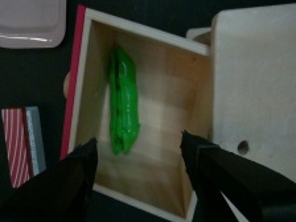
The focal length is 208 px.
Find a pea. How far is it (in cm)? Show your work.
Pixel: (122, 98)
Endpoints: (110, 100), (137, 99)
Size in the image = √((137 − 110)² + (100 − 99)²) = 27 px
True size ≈ 3.2 cm
Distance from the camera = focal length × true size / size in the image = 208 × 3.2 / 27 = 24.7 cm
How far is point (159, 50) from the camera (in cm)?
24.0
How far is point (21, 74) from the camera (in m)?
0.261
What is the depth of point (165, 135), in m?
0.257
